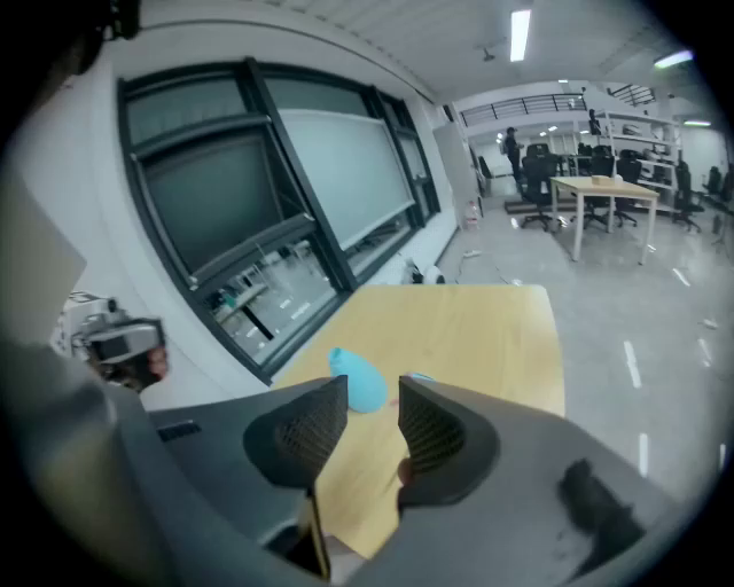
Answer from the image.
<question>What is the distance between the teal spray bottle at [358, 377] and pixel [327, 397], measured point to point (m)? Roughly is fine. Leave out the unit.</question>
<answer>0.2</answer>
<question>Depth-wise, the teal spray bottle at [358, 377] or pixel [410, 271]: which comes first?</question>
<answer>teal spray bottle at [358, 377]</answer>
<question>Estimate how far pixel [372, 187] lies from pixel [271, 372] in the physical scene. Give it in m. Roughly is fine. Leave out the unit.</question>
<answer>2.0</answer>
